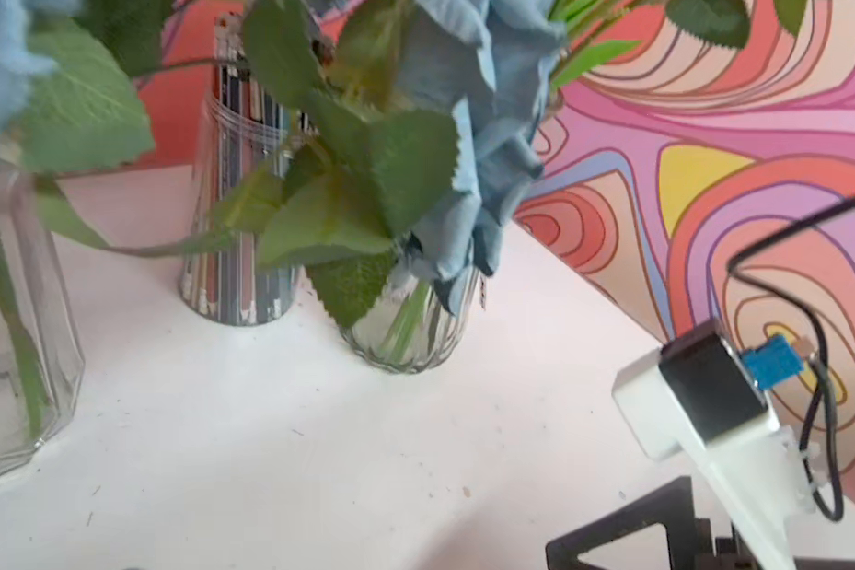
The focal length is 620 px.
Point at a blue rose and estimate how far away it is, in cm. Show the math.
Position in the image: (482, 43)
Opposite edges: (406, 97), (541, 118)
Size in pixels = √((541 - 406)² + (118 - 97)²) = 137 px
Physical size ≈ 2.9 cm
Distance from the camera = focal length · physical size / size in pixels = 620 · 2.9 / 137 = 13.1 cm
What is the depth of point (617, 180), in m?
0.711
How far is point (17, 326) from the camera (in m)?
0.275
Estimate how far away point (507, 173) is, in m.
0.138
